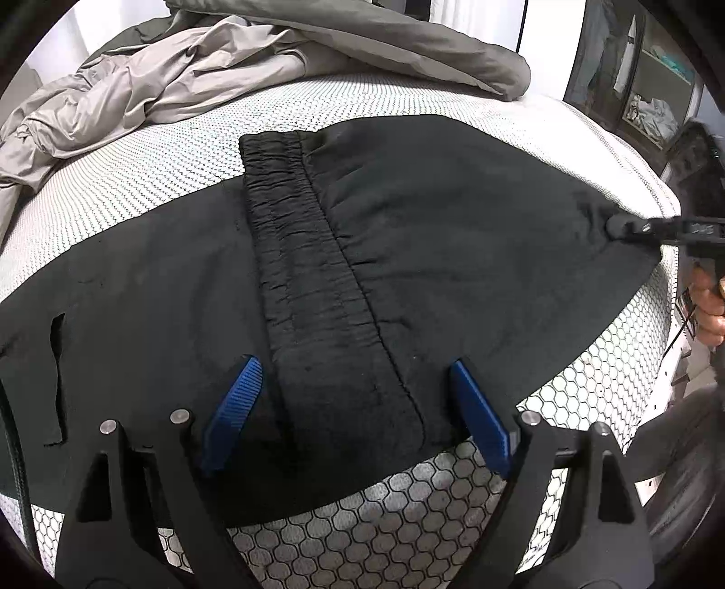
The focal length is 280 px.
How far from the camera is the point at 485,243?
16.1 cm

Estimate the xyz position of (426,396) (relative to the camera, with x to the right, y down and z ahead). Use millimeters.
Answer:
(31, 45, 110)

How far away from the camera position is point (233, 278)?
0.143 m

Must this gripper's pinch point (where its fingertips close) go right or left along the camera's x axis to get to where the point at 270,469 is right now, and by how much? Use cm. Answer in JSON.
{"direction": "left", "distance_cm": 3.3}

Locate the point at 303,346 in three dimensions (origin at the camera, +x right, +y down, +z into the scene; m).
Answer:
(-0.022, 0.024, 0.119)

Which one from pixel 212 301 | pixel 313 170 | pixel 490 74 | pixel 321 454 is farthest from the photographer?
pixel 490 74

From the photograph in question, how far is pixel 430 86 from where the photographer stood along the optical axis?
1.682 ft

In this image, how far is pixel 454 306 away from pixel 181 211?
196 mm

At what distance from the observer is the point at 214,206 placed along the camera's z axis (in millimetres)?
177

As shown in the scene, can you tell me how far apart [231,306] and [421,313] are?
0.096 meters

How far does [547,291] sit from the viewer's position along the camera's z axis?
0.469 ft

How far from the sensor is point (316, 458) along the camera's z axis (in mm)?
95

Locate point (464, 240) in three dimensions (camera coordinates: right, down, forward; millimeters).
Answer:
(69, -31, 161)

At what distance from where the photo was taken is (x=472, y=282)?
144 mm

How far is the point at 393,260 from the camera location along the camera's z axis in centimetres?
14.9

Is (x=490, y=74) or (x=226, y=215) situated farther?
(x=490, y=74)

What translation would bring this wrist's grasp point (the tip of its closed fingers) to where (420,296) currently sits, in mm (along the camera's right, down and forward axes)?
(34, -32, 7)

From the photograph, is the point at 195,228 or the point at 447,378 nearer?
the point at 447,378

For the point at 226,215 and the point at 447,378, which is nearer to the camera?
the point at 447,378

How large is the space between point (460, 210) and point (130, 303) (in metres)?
0.225

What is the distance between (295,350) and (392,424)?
0.171 feet

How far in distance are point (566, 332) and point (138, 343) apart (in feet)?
0.811

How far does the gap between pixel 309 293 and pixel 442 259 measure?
0.077m

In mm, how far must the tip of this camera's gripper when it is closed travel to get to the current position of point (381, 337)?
20

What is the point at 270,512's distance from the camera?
0.268 ft

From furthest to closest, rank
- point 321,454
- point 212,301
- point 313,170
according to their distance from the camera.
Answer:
point 313,170, point 212,301, point 321,454

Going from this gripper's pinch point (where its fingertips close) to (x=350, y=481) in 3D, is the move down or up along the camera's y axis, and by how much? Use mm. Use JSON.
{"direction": "down", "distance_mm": 41}
